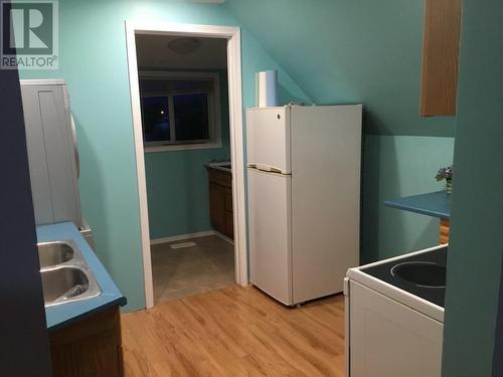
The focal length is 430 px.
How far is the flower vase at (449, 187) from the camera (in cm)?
272.9
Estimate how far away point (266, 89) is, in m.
3.357
